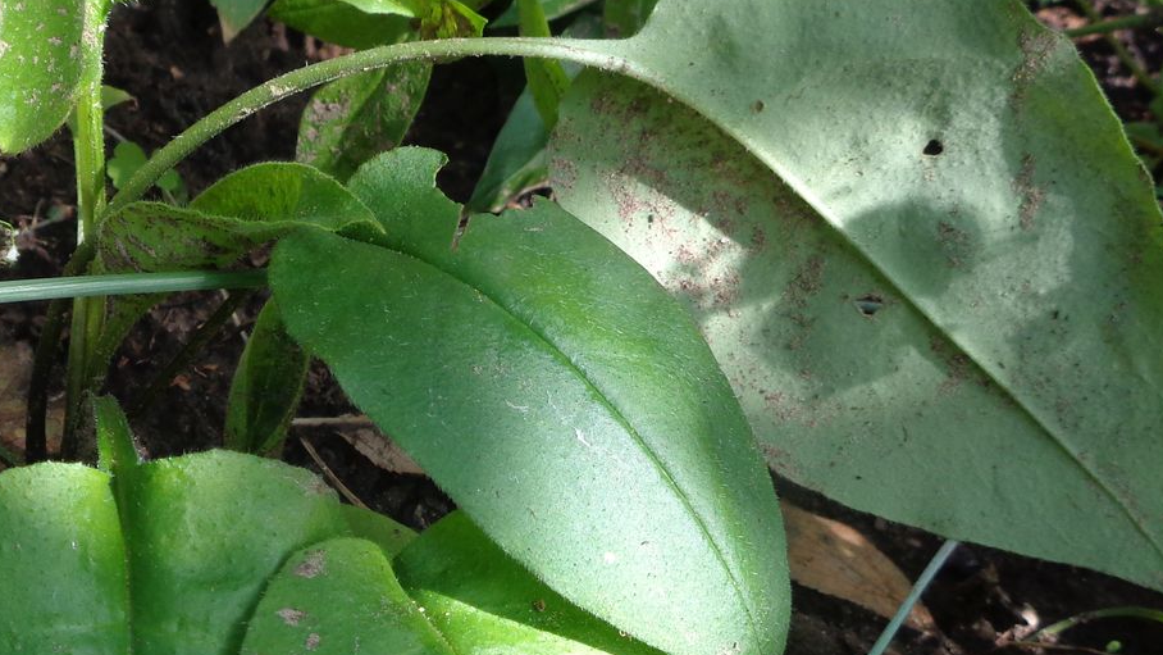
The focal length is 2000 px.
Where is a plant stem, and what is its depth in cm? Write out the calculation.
Location: (373, 64)
Opposite edges: (122, 190), (612, 42)
Size in the image = √((612 − 122)² + (190 − 42)²) = 512 px
Actual size ≈ 7.2 cm
Depth = focal length × actual size ÷ size in the image = 2000 × 7.2 ÷ 512 = 28.1 cm
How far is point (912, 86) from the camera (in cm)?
29.9
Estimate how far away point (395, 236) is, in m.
0.278
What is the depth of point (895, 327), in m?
0.301
